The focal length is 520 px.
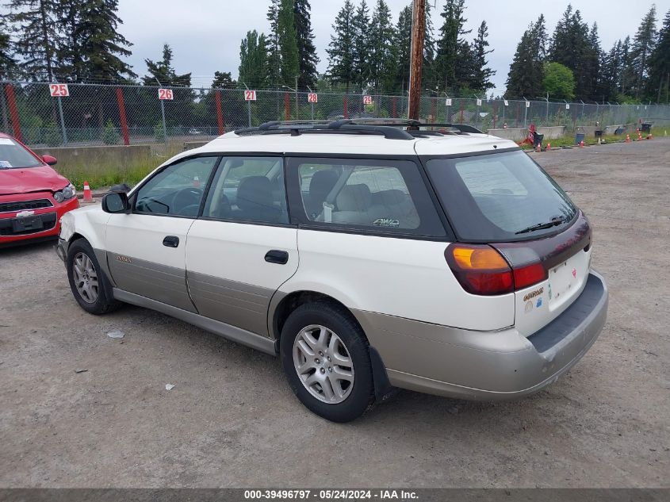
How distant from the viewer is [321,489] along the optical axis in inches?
105

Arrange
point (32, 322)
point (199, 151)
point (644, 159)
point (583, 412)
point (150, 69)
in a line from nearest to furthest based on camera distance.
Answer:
point (583, 412) → point (199, 151) → point (32, 322) → point (644, 159) → point (150, 69)

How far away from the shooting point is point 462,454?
2959mm

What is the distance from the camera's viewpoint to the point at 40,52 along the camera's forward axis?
45.3 m

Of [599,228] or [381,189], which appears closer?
[381,189]

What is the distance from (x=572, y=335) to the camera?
296cm

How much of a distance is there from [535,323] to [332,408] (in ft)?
4.25

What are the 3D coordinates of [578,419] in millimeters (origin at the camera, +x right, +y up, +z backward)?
(1525, -1053, -3287)

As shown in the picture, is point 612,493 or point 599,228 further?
point 599,228

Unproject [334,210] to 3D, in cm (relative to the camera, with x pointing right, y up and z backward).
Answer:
(0, 25, -323)

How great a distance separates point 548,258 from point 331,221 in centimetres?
126

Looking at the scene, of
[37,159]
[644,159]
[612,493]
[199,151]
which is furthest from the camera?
[644,159]

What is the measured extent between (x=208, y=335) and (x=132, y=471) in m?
1.85

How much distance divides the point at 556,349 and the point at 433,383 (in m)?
0.68

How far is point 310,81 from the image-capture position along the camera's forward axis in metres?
73.9

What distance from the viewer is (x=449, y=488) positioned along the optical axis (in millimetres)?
2672

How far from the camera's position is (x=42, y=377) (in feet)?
12.6

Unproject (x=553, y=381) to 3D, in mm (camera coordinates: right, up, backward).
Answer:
(1184, -706, -2850)

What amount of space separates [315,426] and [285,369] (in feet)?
1.41

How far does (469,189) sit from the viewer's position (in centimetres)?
288

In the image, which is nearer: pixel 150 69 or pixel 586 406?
pixel 586 406

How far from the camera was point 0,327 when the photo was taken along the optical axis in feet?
15.5

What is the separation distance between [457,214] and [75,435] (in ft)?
8.46
